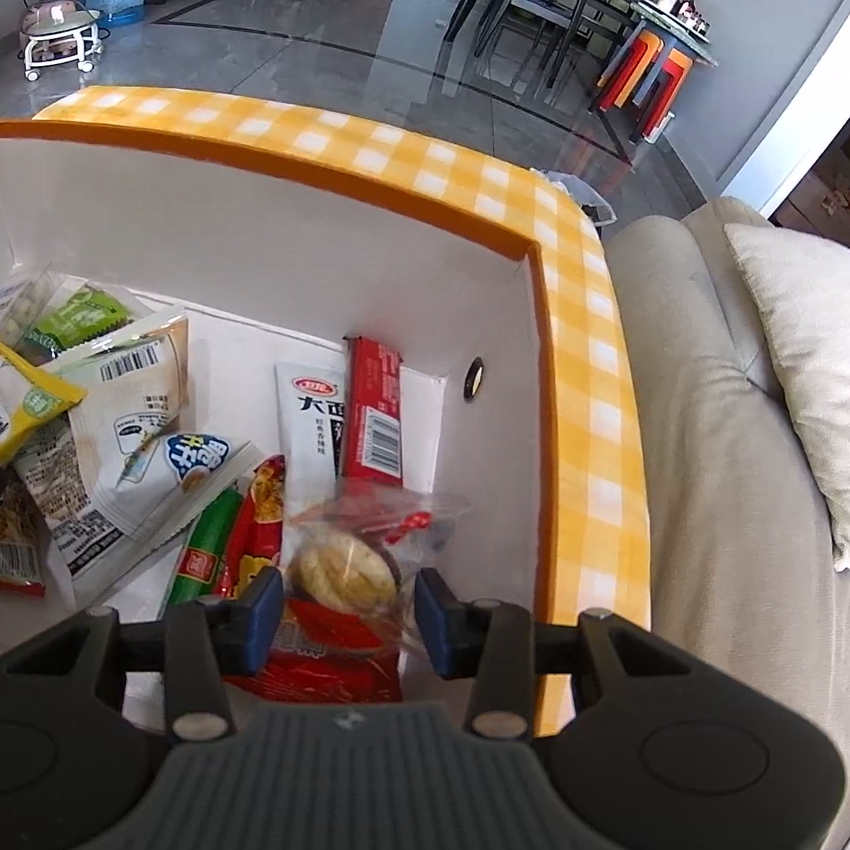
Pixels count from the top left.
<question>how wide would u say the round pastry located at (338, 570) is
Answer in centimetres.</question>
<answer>~2.1cm</answer>
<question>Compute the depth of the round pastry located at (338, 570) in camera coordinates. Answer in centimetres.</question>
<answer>~14.2cm</answer>
